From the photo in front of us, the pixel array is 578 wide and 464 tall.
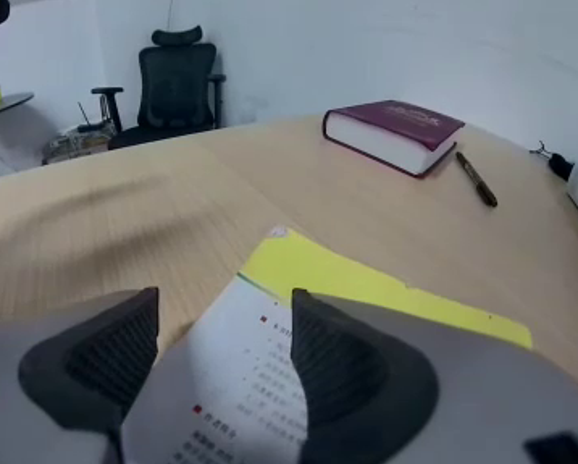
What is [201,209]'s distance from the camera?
0.195 metres

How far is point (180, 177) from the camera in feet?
0.746

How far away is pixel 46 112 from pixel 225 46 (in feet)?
4.351

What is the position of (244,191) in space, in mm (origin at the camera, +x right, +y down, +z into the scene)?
(-41, -37, 225)

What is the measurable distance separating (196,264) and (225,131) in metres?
0.253

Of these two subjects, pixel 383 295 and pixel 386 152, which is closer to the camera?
pixel 383 295

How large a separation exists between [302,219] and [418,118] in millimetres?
292

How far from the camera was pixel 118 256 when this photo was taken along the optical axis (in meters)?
0.144

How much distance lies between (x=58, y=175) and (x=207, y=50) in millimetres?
1416

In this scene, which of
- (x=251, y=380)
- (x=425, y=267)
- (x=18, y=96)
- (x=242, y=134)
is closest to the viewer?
(x=251, y=380)

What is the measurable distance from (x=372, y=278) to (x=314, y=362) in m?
0.077

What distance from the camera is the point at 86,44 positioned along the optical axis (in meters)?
0.900

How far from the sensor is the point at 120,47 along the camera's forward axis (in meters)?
1.014

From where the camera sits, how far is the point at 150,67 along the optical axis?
1086mm

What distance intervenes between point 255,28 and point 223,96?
22.45 inches

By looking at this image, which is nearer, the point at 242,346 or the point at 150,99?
the point at 242,346

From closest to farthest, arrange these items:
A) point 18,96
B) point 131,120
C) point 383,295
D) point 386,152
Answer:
point 383,295, point 386,152, point 18,96, point 131,120

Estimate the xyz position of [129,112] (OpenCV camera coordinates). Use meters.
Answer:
(-1.102, -0.813, 1.328)

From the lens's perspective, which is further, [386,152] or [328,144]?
[328,144]

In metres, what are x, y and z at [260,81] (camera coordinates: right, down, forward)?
(-0.118, -0.771, 1.107)

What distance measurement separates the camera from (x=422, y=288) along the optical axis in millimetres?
170

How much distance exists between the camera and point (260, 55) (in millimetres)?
1016

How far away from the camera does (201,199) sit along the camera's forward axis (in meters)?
0.205
